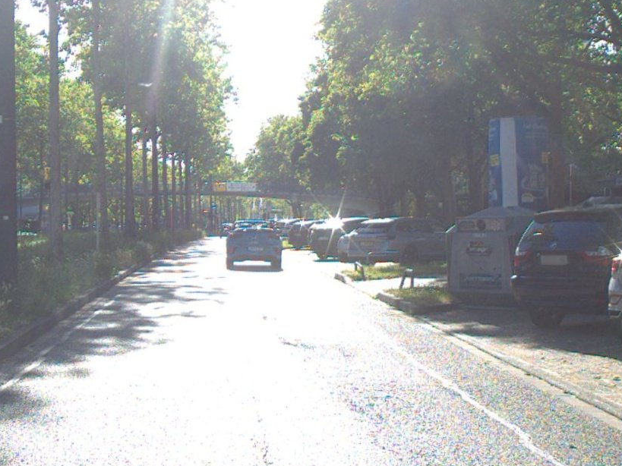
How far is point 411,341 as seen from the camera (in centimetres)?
1625

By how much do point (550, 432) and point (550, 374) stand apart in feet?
11.3

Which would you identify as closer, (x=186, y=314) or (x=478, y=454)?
(x=478, y=454)

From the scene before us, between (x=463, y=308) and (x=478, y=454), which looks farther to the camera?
(x=463, y=308)

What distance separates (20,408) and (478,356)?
6.49 meters

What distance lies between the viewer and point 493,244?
20.6 m

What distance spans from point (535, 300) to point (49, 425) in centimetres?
923

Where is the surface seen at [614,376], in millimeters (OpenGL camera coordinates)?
(3024, -1359, -12457)

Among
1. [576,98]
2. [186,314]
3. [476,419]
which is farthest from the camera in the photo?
[576,98]

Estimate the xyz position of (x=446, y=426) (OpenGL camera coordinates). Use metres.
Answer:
(1.02, -1.41, -9.42)

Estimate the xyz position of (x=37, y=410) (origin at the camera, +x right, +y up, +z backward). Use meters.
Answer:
(-2.21, -1.37, -9.81)

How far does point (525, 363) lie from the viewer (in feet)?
44.7

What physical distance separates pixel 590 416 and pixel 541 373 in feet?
8.22

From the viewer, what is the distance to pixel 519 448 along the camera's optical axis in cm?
862

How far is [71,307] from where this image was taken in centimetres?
1934

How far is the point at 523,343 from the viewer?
15.8 meters

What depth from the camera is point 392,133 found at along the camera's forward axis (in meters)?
57.3

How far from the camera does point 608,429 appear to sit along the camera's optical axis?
9.58 metres

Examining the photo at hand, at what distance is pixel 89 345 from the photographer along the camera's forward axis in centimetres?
1501

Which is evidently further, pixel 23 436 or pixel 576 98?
pixel 576 98

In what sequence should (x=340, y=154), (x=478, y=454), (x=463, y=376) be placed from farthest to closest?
(x=340, y=154) > (x=463, y=376) > (x=478, y=454)

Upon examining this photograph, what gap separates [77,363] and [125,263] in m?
21.0

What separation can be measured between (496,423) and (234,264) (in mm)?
29173
